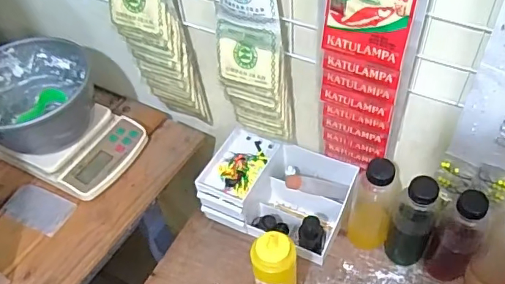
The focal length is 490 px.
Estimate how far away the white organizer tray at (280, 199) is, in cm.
83.0
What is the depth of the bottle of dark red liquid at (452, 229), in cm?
72.5
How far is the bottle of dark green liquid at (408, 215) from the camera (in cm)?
74.1
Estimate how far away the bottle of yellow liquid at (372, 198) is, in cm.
76.4
